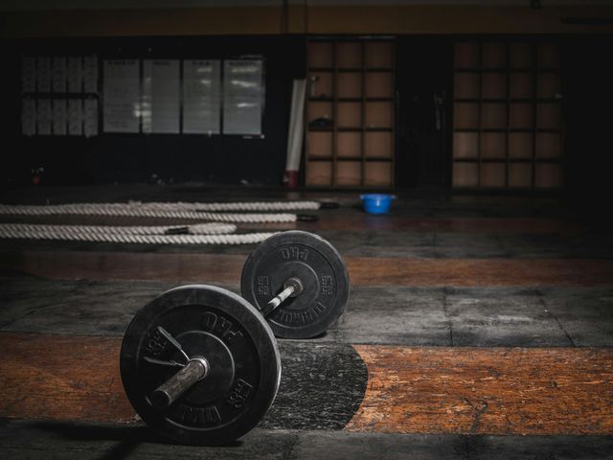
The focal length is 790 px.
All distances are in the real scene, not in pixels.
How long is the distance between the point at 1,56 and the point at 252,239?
22.4 ft

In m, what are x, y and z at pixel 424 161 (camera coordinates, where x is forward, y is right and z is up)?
(10.46, 1.56, 0.91)

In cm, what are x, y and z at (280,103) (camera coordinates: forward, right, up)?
(1006, -34, 160)

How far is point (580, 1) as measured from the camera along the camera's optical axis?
30.4 ft

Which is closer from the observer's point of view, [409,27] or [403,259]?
[403,259]

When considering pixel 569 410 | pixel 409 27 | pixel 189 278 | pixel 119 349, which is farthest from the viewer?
pixel 409 27

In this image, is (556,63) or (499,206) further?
(556,63)

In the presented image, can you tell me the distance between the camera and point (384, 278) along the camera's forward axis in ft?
13.2

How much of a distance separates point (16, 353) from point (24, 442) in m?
0.82

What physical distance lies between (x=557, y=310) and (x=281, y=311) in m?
1.27

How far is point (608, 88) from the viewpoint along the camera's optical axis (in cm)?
944

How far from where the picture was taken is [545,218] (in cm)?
673

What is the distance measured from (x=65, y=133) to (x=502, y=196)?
5.62 meters

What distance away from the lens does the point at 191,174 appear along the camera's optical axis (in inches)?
404

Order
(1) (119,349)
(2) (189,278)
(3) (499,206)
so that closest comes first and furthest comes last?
1. (1) (119,349)
2. (2) (189,278)
3. (3) (499,206)

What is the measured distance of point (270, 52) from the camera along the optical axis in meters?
9.98

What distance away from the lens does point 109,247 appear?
5.07 m

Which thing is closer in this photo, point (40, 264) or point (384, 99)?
point (40, 264)

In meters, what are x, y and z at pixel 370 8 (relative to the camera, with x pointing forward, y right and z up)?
(9.55, 0.77, 2.68)

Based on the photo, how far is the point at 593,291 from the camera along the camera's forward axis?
12.1 ft

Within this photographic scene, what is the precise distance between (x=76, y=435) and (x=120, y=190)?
7.59 m

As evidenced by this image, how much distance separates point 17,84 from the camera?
10.3m

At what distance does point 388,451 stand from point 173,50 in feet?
29.3
